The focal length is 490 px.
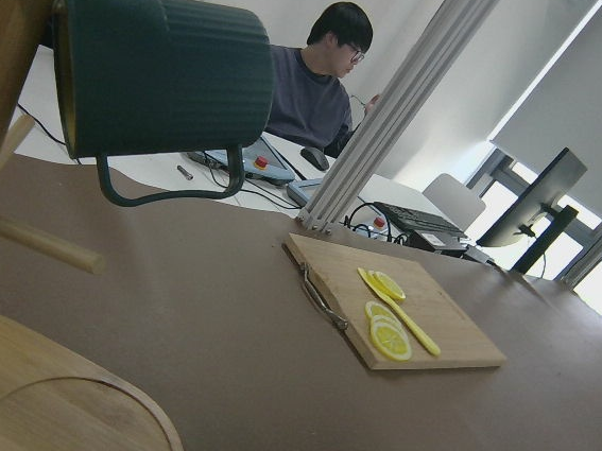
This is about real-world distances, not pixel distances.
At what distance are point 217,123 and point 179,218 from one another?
0.379 m

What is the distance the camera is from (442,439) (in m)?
0.531

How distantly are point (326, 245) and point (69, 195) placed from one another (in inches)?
14.45

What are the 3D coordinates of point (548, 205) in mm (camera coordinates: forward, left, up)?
(1403, -706, 58)

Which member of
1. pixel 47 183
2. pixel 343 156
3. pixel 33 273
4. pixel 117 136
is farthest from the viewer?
pixel 343 156

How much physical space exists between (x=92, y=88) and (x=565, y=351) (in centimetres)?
107.8

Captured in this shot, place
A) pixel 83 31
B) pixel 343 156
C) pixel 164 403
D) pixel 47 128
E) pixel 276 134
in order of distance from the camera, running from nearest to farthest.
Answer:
1. pixel 83 31
2. pixel 164 403
3. pixel 343 156
4. pixel 47 128
5. pixel 276 134

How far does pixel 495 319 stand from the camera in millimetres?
944

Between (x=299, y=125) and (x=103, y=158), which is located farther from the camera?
(x=299, y=125)

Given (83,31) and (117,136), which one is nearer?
(83,31)

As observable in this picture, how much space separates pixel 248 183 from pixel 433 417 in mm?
705

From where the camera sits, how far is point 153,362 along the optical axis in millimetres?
402

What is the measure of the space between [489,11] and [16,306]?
663mm

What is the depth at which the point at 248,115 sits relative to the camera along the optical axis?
0.259 meters

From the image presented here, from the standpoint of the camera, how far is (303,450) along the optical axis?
0.412 meters

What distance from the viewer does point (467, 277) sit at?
3.535 ft

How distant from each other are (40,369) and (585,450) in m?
0.724

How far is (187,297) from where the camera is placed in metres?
0.496

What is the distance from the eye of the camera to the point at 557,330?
1.116m

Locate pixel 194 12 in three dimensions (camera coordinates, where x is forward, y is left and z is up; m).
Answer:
(0.242, 0.051, 0.104)

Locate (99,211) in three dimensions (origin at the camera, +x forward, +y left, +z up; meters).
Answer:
(0.531, 0.216, 0.015)

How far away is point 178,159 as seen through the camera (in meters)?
1.021

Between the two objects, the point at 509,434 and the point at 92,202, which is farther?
the point at 509,434
